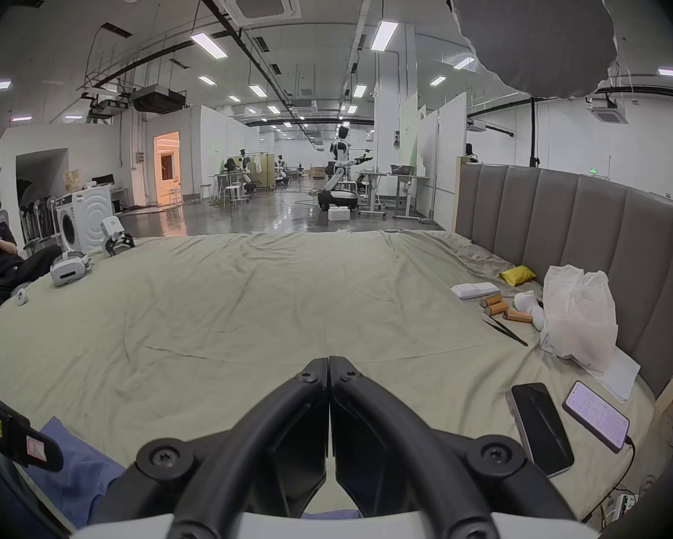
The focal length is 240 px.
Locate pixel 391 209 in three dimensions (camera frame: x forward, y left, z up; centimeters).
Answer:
(439.1, -107.7, 115.8)

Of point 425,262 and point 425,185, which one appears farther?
point 425,185

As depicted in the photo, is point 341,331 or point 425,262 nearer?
point 341,331

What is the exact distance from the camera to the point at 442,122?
260.9 cm

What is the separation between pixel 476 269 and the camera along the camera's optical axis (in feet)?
2.164

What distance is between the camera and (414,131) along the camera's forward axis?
3239mm

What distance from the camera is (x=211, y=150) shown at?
227.19 inches

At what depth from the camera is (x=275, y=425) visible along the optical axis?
59mm

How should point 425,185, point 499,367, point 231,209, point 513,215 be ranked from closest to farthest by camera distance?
point 499,367
point 513,215
point 425,185
point 231,209

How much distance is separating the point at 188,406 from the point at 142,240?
114.5cm

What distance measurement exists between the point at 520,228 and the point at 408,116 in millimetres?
3857

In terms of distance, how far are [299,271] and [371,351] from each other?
0.354 meters

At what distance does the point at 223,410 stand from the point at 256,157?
7.053m

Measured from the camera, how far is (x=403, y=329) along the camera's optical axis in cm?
43.1

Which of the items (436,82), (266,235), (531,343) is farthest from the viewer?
(436,82)

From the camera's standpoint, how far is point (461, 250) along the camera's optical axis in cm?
81.7

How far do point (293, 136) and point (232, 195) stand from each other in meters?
2.812

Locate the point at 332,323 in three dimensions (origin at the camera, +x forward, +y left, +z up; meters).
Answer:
(0.450, 0.007, -0.105)

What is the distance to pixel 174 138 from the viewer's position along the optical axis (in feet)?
17.253

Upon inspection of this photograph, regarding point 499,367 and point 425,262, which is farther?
point 425,262

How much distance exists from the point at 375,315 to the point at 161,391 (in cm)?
41.3

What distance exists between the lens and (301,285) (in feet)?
1.942

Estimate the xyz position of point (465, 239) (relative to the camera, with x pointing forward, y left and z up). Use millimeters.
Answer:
(952, -580, 130)
